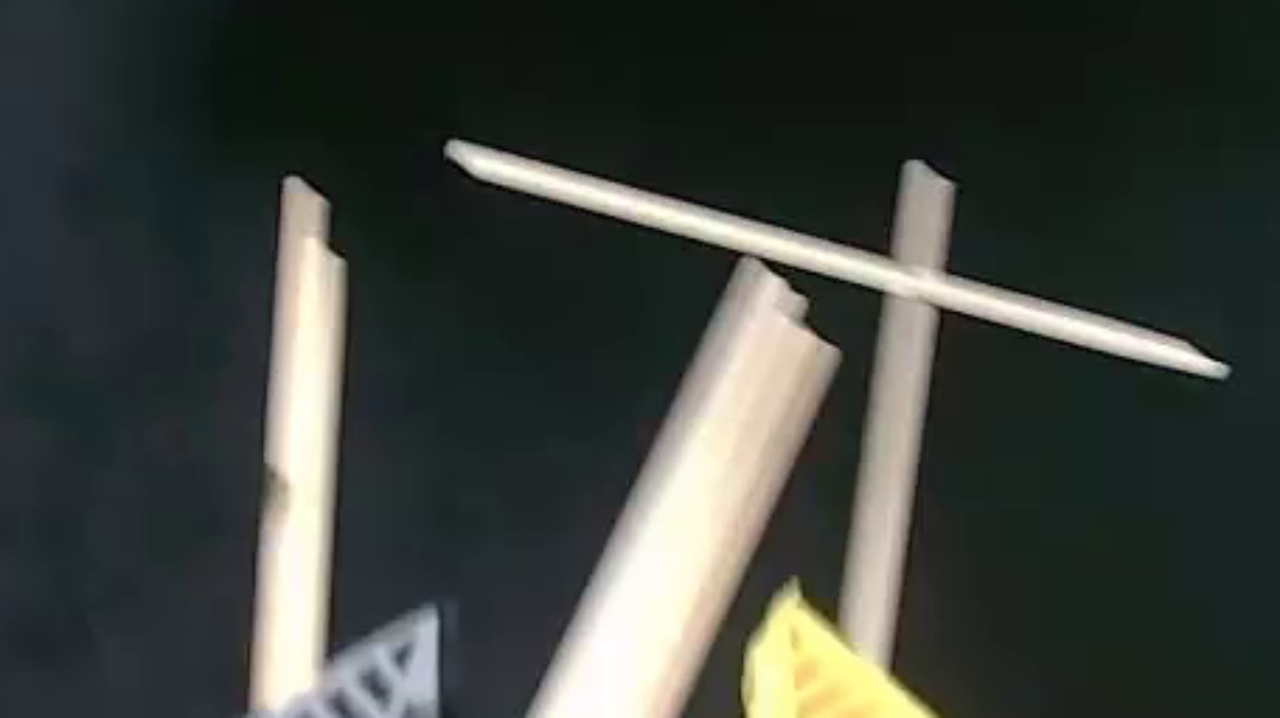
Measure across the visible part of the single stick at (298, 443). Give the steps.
Actual span ~ 1.7 cm
Edge pixels: (266, 442), (339, 446)
Span in the image = sqrt((339 - 266)**2 + (446 - 442)**2) = 73 px
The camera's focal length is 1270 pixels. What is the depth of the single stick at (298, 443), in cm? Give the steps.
Distance = focal length * actual span / span in the image = 1270 * 1.7 / 73 = 29.6 cm
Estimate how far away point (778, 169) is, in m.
0.35
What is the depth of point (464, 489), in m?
0.31
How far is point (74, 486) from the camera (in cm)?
30.0
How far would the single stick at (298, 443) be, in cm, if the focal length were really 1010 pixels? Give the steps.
Distance = focal length * actual span / span in the image = 1010 * 1.7 / 73 = 23.5 cm
